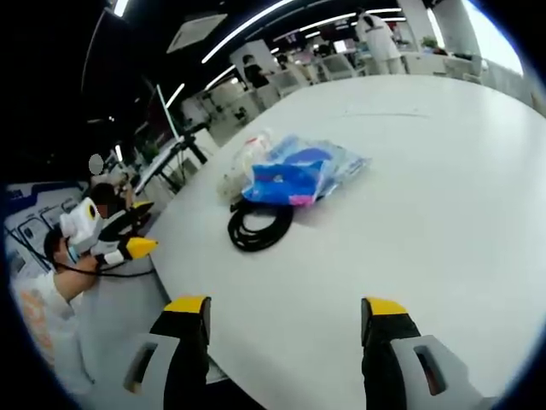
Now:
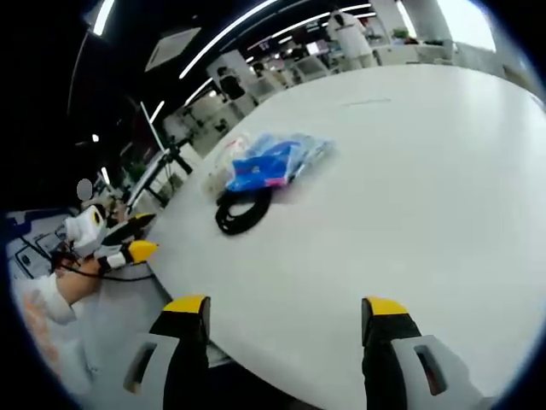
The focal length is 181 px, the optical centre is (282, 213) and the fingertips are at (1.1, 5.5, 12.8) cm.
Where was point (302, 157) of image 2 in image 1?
[332, 172]
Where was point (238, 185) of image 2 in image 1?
[257, 194]
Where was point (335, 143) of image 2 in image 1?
[371, 161]
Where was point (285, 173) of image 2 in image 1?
[313, 193]
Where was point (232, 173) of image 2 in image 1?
[251, 179]
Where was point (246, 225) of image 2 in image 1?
[262, 243]
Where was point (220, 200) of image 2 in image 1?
[235, 206]
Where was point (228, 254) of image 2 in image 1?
[237, 267]
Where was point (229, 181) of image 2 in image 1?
[246, 187]
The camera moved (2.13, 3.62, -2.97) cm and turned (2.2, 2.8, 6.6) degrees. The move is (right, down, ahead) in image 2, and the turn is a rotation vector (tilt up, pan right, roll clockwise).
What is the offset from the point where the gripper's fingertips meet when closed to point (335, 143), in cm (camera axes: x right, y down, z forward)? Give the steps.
Match in image 1: (371, 161)
Lens distortion: too large to triangulate
Depth ≈ 30.4 cm
Right of the camera ≈ 9.8 cm
Down from the camera ≈ -12.9 cm
From the fingertips = (right, down, depth) − fingertips = (9.8, -12.9, 30.4) − (1.1, 5.5, 12.8) = (8.7, -18.4, 17.6) cm
Would the fingertips close on that exact spot? no
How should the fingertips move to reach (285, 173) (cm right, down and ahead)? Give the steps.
Match in image 1: (313, 193)
Lens distortion: small
With the camera's turn undone = (313, 193) rotated by (-2.2, -2.8, -6.6) degrees = (302, 197)
Disparity in y = 197 − 173 = 24 px
Pixels from centre = 197 − 213 = -16 px
Depth = (focal length × move down − pixels from centre × move ahead) ÷ disparity = (181 × 3.62 − (-16) × (-2.97)) ÷ 24 = (655.22 − 47.52) ÷ 24 = 607.7 ÷ 24 = 25.3 cm
Right of the camera = (x − centre x) × depth ÷ focal length = (285 − 282) × 25.3 ÷ 181 = 0.4 cm
Down from the camera = (y − centre y) × depth ÷ focal length = (173 − 213) × 25.3 ÷ 181 = -5.6 cm
From the fingertips = (right, down, depth) − fingertips = (0.4, -5.6, 25.3) − (1.1, 5.5, 12.8) = (-0.7, -11.1, 12.5) cm
Would the fingertips close on that exact spot? no
